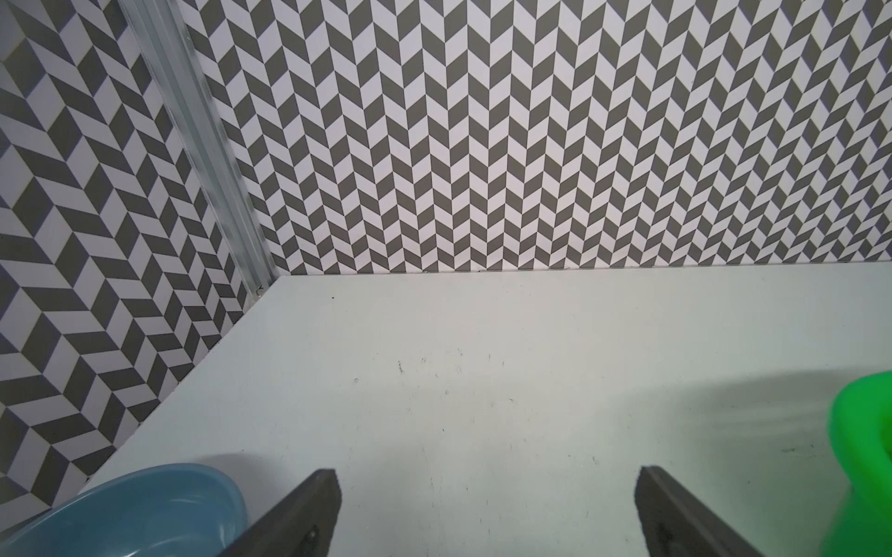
Question: Is the gripper going to be short of the blue glazed bowl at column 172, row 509 even after moving 30 millimetres in the direction it points? Answer in JSON.
Answer: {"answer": true}

Question: Seen from my wrist camera, is the blue glazed bowl above or below my line, and how far in millimetres? Answer in JSON. Count down as positive.
Answer: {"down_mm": 131}

Question: From the wrist camera, does the blue glazed bowl show up left or right of the gripper? Answer in JSON.
Answer: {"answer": "left"}

